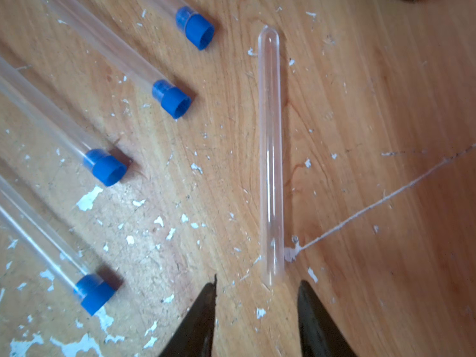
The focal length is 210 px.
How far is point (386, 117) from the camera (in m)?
0.15
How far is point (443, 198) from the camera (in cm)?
14.9
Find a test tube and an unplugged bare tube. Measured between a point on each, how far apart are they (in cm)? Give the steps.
Test tube: at (71, 264), depth ≈ 14.7 cm
Unplugged bare tube: at (269, 75), depth ≈ 14.5 cm
Gap across the image ≈ 18.2 cm
Depth gap = 14.7 - 14.5 = 0.2 cm
Total distance = √(gap across the image² + depth gap²) = √(18.2² + 0.2²) = 18.2 cm
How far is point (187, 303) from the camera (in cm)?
14.9
